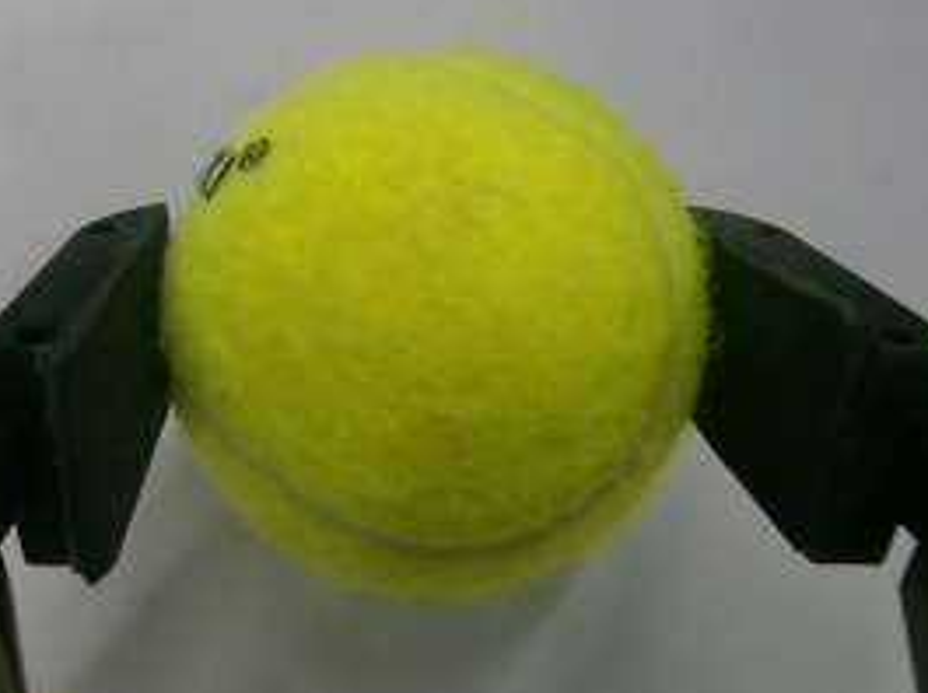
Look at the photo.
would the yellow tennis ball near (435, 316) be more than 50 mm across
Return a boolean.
true
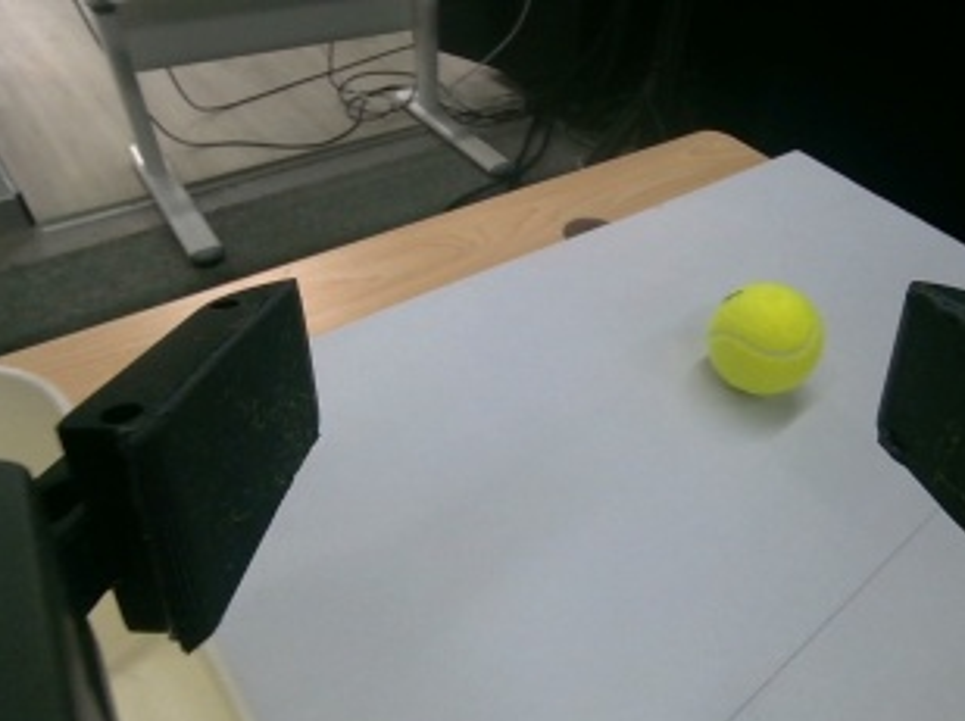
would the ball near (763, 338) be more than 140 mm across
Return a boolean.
false
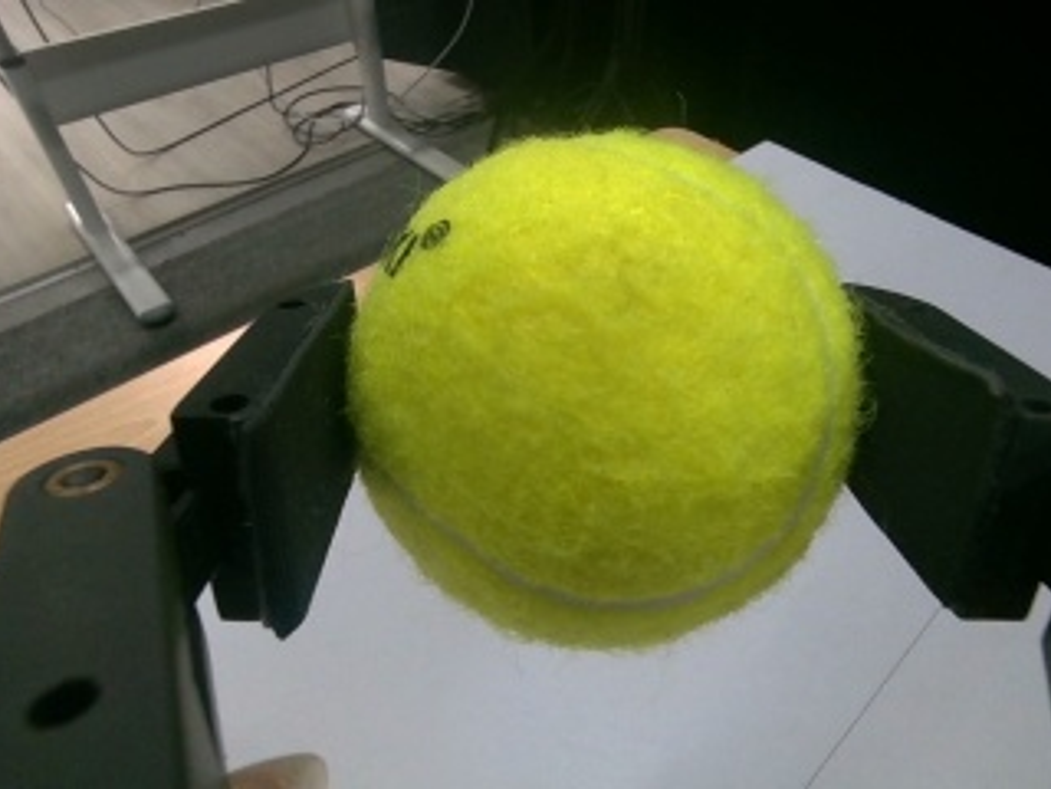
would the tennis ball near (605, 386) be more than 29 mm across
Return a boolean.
true
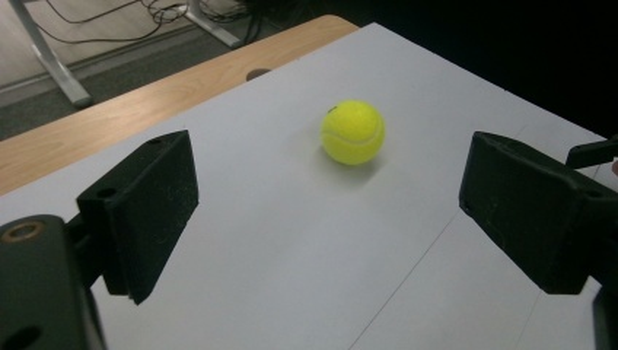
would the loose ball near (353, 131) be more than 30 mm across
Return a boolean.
true
